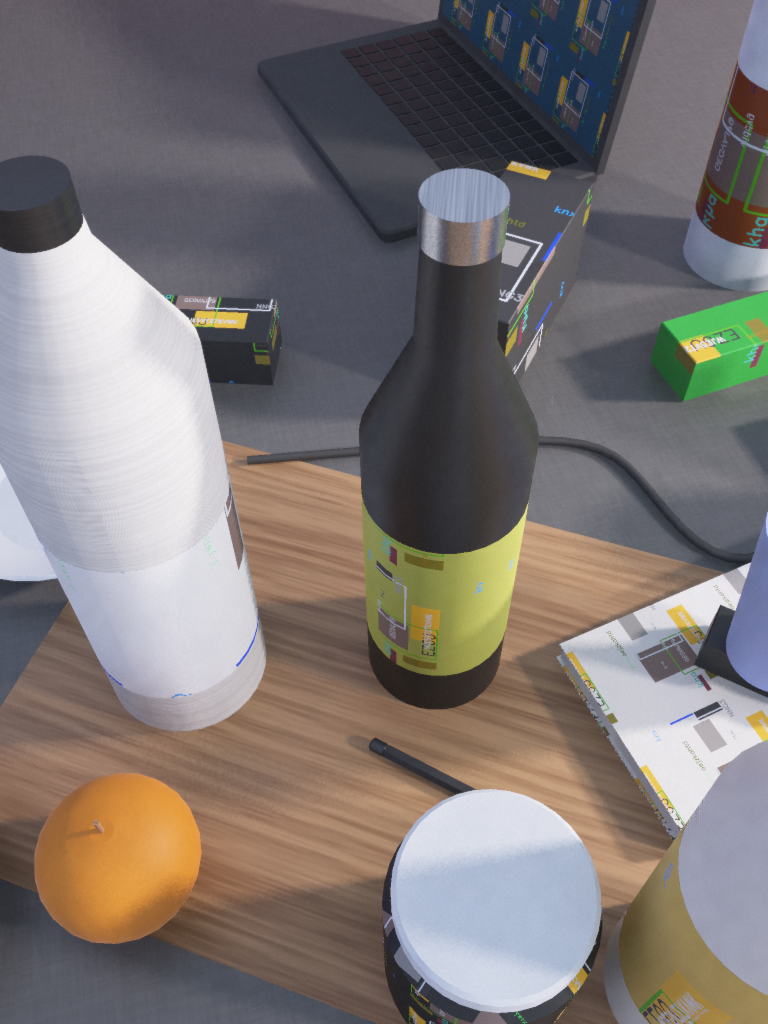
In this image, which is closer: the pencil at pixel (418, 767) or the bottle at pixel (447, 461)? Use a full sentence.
Comparing the pencil at pixel (418, 767) with the bottle at pixel (447, 461), the nearer to the camera is the bottle.
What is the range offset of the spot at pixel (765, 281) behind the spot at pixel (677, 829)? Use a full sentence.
The camera's distance to the spot at pixel (765, 281) is greater than its distance to the spot at pixel (677, 829) by 25.4 centimetres.
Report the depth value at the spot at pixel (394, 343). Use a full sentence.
The camera sees the spot at pixel (394, 343) at a depth of 71.1 centimetres.
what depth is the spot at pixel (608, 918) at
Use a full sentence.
The distance from the camera to the spot at pixel (608, 918) is 46.3 centimetres.
